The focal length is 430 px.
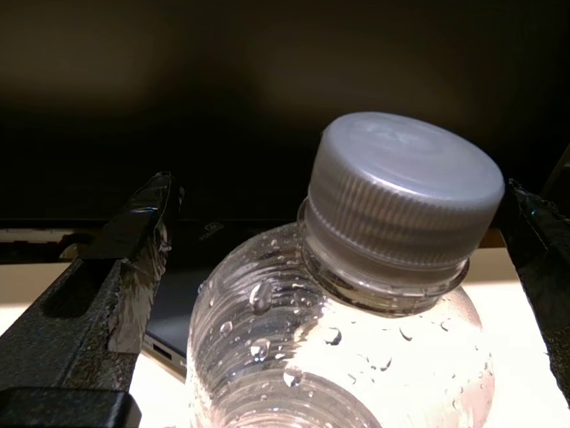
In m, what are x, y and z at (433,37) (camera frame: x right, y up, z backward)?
(0.143, 0.169, -0.399)

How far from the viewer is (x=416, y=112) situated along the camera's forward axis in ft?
1.488

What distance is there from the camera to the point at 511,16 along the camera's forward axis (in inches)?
15.56

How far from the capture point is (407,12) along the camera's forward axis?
1.252 ft

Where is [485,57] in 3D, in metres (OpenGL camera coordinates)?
(0.205, 0.159, -0.422)

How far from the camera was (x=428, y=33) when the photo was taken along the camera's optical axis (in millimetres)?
397

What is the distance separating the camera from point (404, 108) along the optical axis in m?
0.449

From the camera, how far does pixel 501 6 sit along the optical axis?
1.274ft

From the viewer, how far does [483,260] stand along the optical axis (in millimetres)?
342

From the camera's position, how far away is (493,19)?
1.297ft

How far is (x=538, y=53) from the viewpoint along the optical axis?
427mm
